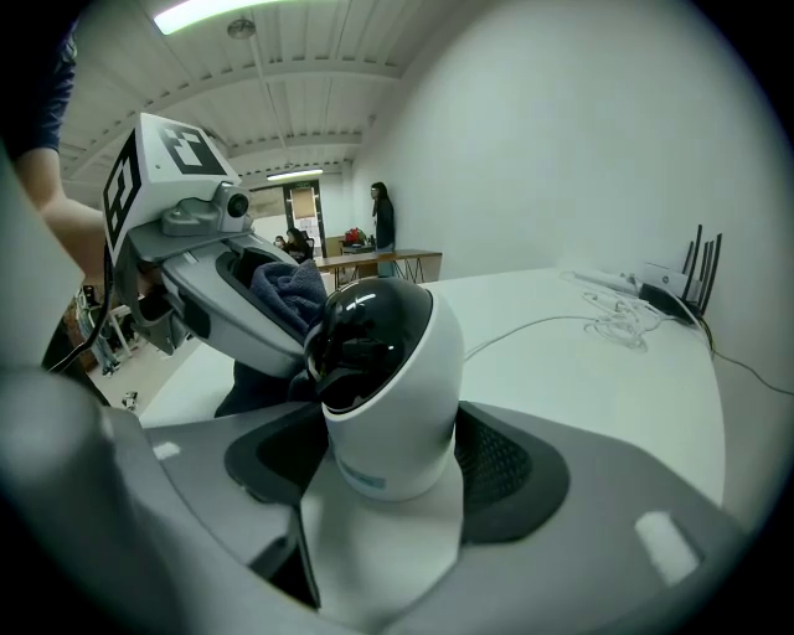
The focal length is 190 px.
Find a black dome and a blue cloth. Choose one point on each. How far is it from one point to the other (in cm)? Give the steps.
Black dome: at (376, 320), depth ~ 6.2 cm
Blue cloth: at (293, 292), depth ~ 10.6 cm
Gap across the image ~ 5.8 cm
Depth gap = 10.6 - 6.2 = 4.4 cm
Total distance = sqrt(gap across the image**2 + depth gap**2) = sqrt(5.8**2 + 4.4**2) = 7.3 cm
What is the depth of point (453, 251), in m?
1.337
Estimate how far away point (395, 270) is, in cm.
240.0
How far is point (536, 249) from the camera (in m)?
0.752
